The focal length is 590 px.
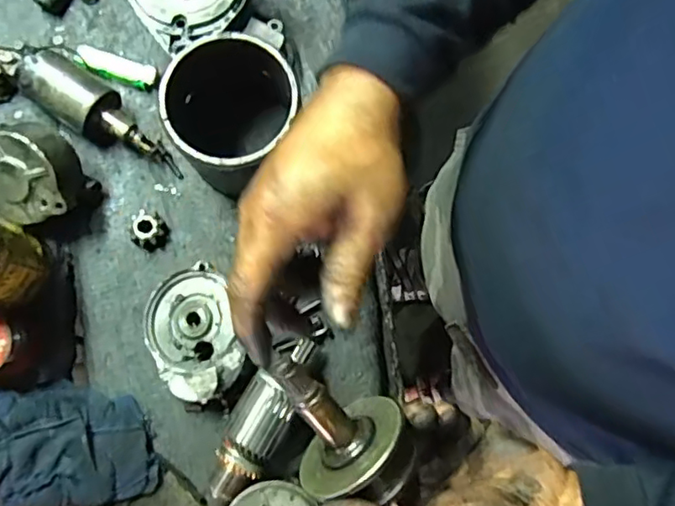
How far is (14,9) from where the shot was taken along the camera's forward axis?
580mm

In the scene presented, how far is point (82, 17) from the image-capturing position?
0.580 meters

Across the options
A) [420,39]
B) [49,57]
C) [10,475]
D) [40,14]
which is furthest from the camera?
[40,14]

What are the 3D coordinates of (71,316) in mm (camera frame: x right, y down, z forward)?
(-249, 60, 556)

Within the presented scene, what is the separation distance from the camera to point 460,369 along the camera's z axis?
66.9 centimetres

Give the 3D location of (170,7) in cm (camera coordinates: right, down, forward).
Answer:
(-14.5, -21.3, 51.4)

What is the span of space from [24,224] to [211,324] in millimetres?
181

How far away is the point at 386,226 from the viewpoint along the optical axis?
0.308m

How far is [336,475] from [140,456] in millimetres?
264

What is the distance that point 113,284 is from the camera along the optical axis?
54.2 cm

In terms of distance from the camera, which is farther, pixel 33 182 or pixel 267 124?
pixel 267 124

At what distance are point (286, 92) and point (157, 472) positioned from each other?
0.357 metres

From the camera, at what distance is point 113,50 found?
58.0 centimetres

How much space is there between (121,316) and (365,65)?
0.338 metres

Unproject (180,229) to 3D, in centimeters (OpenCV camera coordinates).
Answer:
(-14.7, -2.2, 55.5)

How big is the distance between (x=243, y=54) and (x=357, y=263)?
266 millimetres

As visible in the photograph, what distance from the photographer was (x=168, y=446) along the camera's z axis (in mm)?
519

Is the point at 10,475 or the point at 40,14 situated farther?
the point at 40,14

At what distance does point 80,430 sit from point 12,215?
191 millimetres

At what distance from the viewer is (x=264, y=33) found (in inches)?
21.45

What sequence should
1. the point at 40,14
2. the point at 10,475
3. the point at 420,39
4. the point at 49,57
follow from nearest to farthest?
the point at 420,39 < the point at 10,475 < the point at 49,57 < the point at 40,14

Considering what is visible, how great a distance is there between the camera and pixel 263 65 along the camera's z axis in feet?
1.692
